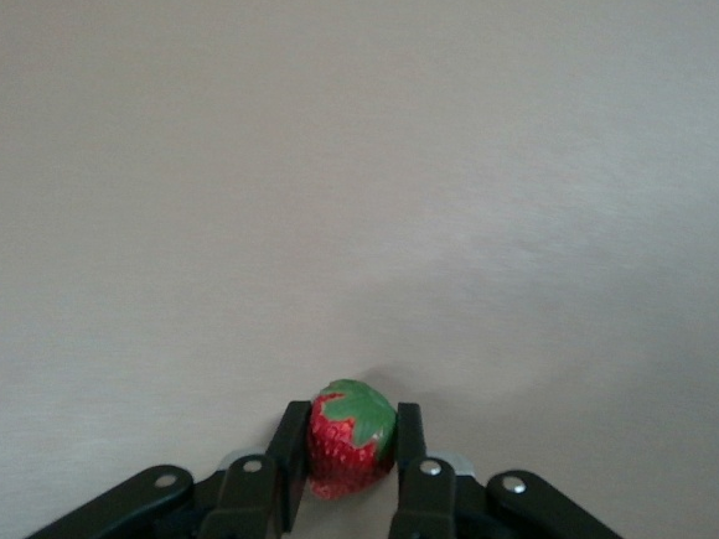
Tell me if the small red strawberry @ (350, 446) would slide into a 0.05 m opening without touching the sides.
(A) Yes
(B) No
(A)
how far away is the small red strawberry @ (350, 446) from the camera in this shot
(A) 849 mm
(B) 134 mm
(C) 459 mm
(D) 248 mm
(B)
